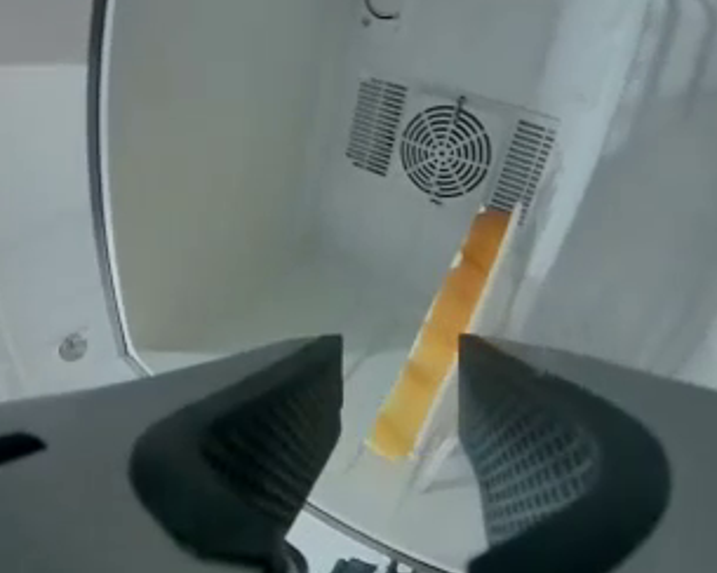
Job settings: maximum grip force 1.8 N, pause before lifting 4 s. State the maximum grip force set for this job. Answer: The maximum grip force is 1.8 N.
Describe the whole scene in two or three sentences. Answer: The view looks into a white or light grey compartment whose back wall has a round fan grille flanked by two slotted vents. A long, narrow orange-yellow item with pale edges sits inside, slanting across the view. Two dark gripper fingers with ridged inner faces come in from the lower left and lower right.
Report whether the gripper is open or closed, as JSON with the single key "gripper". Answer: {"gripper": "open"}
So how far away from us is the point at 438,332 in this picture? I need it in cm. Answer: 15.7 centimetres
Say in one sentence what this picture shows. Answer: A dark two-fingered gripper reaches toward a long orange-yellow item inside a pale compartment with a round fan grille on its back wall.
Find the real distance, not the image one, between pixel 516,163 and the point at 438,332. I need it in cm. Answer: 16.7 centimetres
